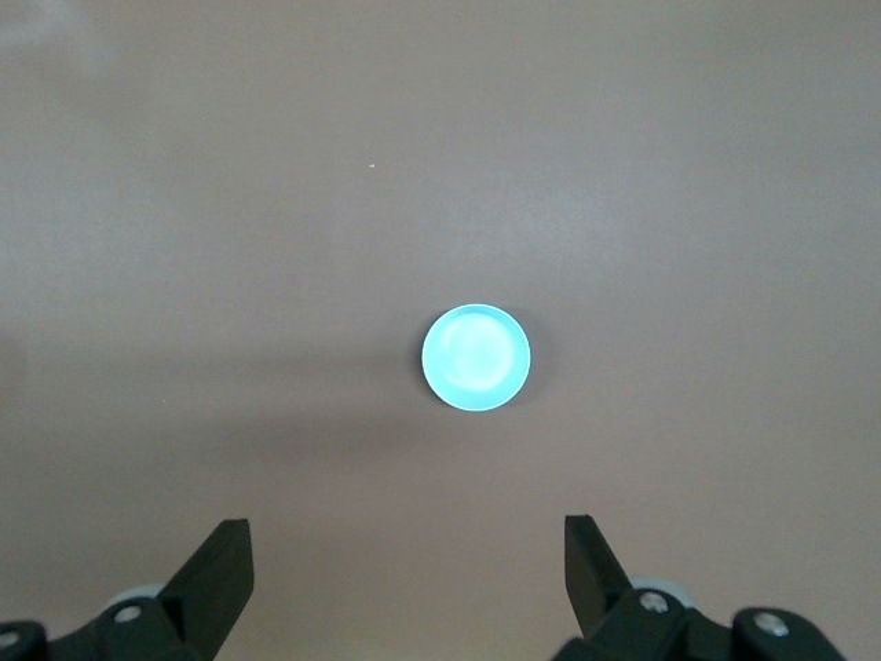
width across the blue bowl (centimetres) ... 12.5
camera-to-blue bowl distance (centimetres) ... 62.8
